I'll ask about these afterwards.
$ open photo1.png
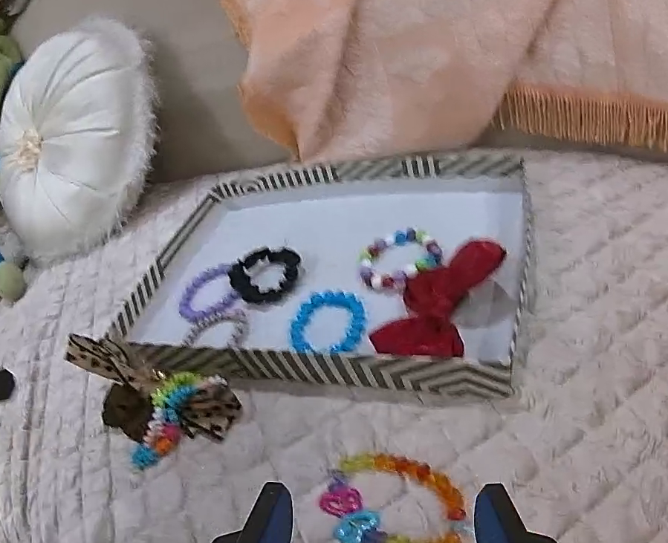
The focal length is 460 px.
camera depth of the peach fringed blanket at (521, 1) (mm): 347
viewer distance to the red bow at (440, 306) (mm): 286
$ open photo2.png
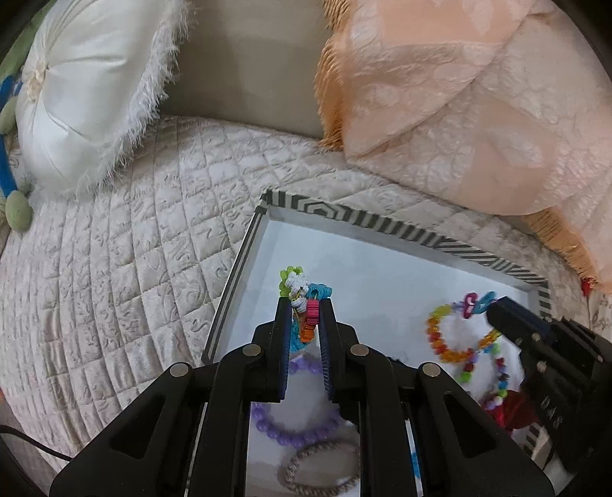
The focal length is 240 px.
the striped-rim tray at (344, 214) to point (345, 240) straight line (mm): 25
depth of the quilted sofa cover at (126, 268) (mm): 173
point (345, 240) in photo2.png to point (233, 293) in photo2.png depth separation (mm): 43
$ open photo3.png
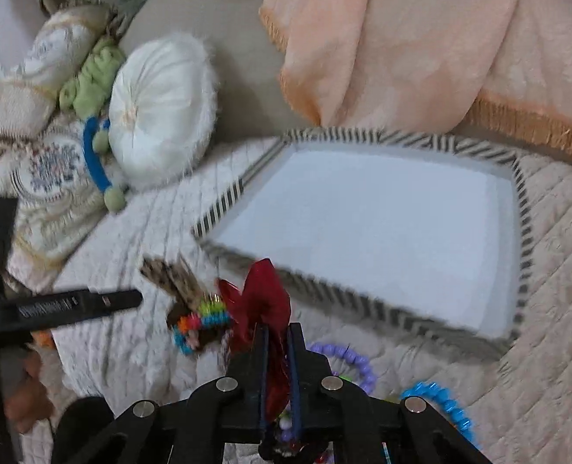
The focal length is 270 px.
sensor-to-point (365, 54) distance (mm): 327
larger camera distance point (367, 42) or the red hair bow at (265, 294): point (367, 42)
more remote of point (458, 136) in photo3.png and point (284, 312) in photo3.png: point (458, 136) in photo3.png
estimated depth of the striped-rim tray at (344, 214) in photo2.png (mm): 177
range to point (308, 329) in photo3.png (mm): 205
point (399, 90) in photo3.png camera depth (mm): 327
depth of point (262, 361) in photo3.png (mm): 88
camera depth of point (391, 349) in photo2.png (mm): 159
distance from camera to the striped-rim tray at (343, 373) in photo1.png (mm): 273
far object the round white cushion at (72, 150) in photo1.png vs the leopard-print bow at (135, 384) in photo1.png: round white cushion
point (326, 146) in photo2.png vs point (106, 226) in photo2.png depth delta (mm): 76
